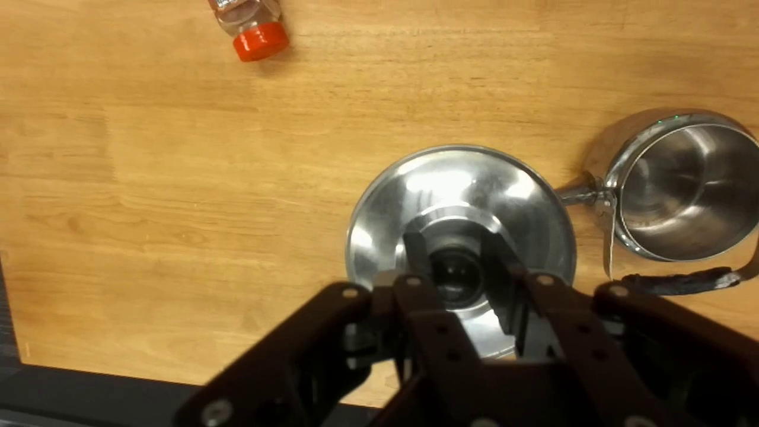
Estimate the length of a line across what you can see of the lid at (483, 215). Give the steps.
Real span ~ 8.6 cm
Opposite edges: (351, 217), (567, 214)
Span in the image = sqrt((567 - 351)**2 + (217 - 214)**2) = 216 px
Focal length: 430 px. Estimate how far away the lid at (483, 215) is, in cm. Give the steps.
Distance from the camera = focal length * real span / span in the image = 430 * 8.6 / 216 = 17.1 cm
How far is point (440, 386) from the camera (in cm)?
7.7
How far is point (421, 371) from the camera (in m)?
0.086
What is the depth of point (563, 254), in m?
0.170
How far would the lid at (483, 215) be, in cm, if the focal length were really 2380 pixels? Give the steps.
Distance from the camera = focal length * real span / span in the image = 2380 * 8.6 / 216 = 94.8 cm
